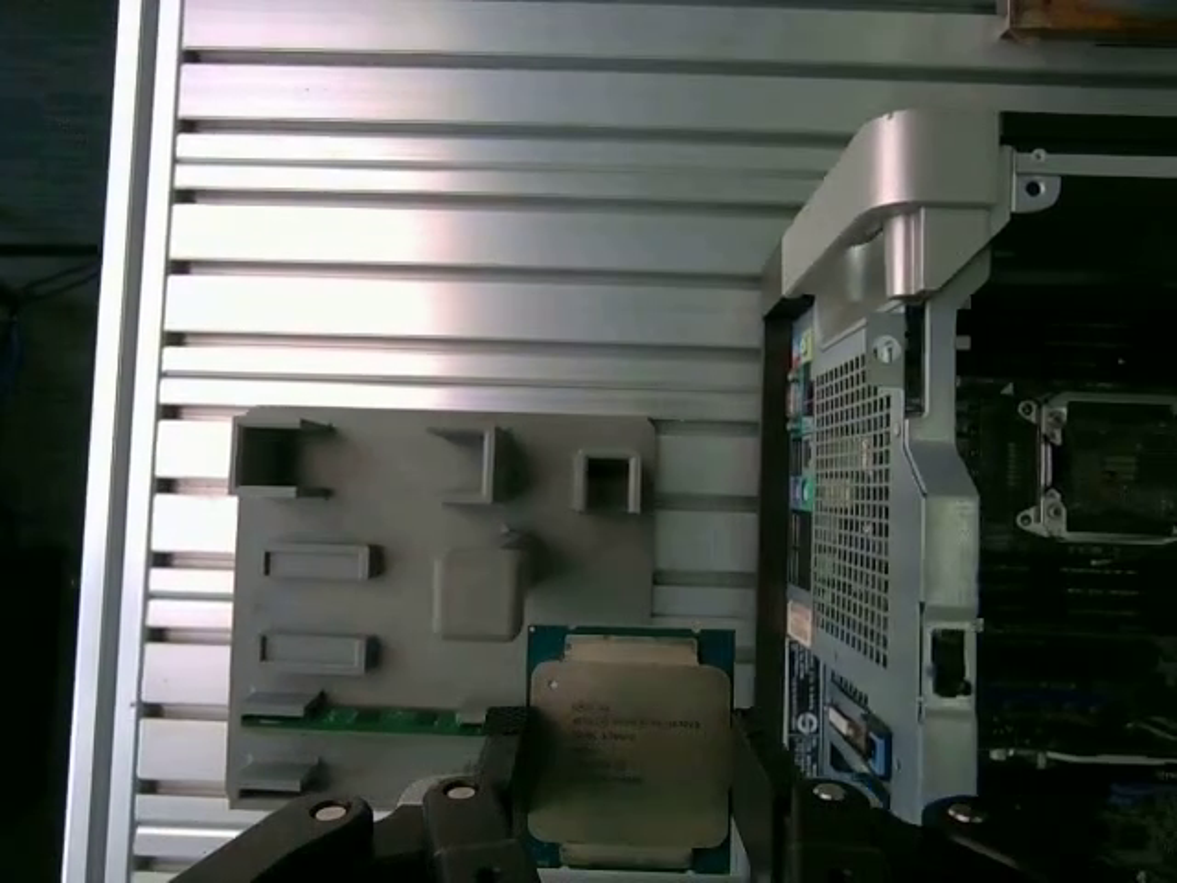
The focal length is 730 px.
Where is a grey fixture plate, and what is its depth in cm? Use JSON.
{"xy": [444, 589], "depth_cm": 24.1}
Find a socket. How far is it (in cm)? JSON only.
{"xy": [1104, 470], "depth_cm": 36.1}
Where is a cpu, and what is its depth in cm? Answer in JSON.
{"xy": [626, 745], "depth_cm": 15.2}
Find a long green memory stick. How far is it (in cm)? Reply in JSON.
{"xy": [388, 720], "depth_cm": 36.1}
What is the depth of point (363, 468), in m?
0.385
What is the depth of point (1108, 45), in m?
0.396
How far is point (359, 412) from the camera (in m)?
0.387
